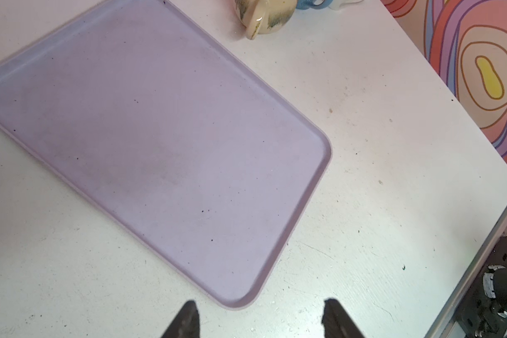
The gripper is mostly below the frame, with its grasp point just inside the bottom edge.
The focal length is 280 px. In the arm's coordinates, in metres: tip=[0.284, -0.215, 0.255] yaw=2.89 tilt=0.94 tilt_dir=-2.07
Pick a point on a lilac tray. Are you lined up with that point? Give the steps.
Lilac tray: at (154, 139)
Where the gripper would land if lowered vertically: (186, 306)
Gap right in the picture ≈ -0.059 m
Gap up in the picture ≈ 0.178 m
Picture right, in the arm's axes = (cos(yaw), sin(yaw)) = (cos(2.89), sin(2.89)) = (-0.969, 0.249)
Picture up, in the arm's axes = (-sin(yaw), cos(yaw)) = (-0.249, -0.969)
Move = gap right × picture right + gap up × picture up = -0.059 × (-0.969, 0.249) + 0.178 × (-0.249, -0.969) = (0.013, -0.187) m
Target = tip + move = (0.284, -0.215) + (0.013, -0.187) = (0.297, -0.402) m
Length of the move = √(0.013² + (-0.187)²) = 0.187 m
Lined up (within 0.02 m)? 0.187 ≥ 0.02, so no
